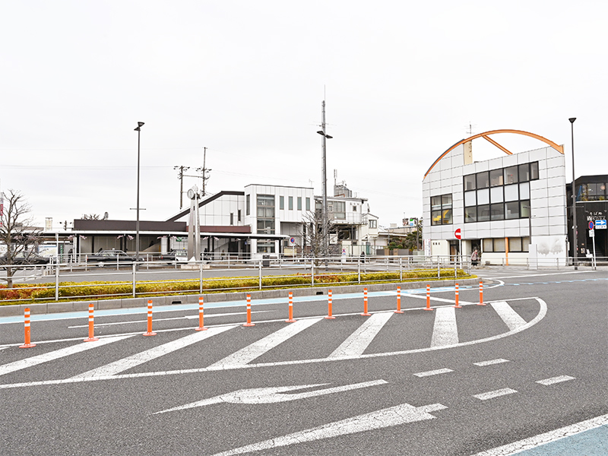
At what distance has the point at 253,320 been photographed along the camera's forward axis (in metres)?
11.9

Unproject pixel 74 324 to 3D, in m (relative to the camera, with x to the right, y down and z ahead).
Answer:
(-5.81, 2.43, 11.80)

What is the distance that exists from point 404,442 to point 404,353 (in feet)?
12.4

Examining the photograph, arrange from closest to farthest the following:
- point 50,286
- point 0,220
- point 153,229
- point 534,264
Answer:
point 50,286, point 0,220, point 534,264, point 153,229

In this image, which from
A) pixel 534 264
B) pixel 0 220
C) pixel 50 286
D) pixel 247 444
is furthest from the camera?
pixel 534 264

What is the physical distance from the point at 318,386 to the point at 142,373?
2677 millimetres

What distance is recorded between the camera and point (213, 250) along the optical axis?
184ft

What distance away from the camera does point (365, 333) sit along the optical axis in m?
10.0

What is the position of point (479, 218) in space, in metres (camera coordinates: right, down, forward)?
(18.18, -0.98, 48.25)

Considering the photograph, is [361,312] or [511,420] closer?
[511,420]

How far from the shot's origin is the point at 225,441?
14.5 feet

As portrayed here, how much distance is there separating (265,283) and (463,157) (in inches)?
1504

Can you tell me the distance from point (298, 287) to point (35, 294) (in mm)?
9242

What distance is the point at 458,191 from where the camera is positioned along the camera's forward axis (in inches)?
1996

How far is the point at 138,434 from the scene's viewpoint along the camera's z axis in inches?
182

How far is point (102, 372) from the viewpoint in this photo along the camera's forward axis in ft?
23.0

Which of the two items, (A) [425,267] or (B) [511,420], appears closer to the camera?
(B) [511,420]

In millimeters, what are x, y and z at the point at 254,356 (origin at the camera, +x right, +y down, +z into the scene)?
(-838, 2189, 7980)

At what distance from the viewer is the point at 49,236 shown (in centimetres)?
4391

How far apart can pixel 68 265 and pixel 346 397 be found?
44.1 ft

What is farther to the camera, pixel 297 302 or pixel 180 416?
pixel 297 302

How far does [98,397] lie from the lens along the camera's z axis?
19.0ft

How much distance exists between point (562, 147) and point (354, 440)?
44290 millimetres
